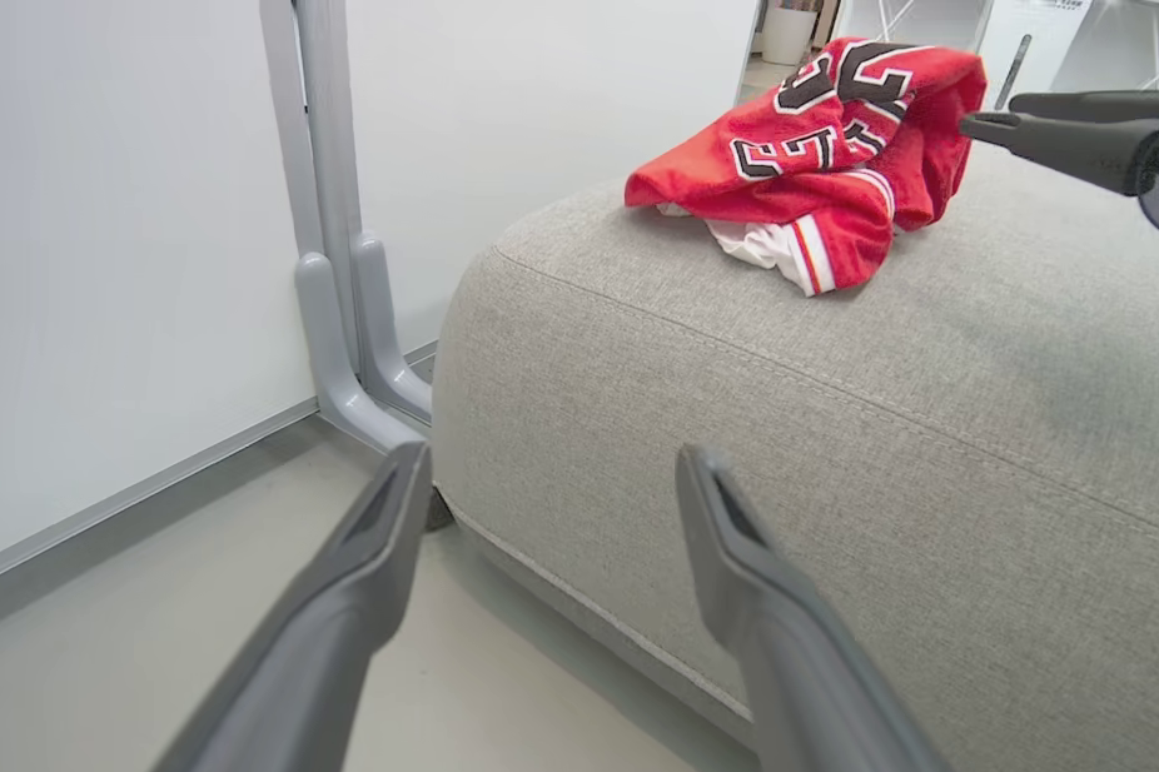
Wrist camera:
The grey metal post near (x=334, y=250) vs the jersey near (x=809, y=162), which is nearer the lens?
The nearer one is the jersey.
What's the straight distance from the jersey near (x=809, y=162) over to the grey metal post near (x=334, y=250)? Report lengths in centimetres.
The distance is about 44.2 centimetres.
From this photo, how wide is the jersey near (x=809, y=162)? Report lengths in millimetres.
Around 161 millimetres across.
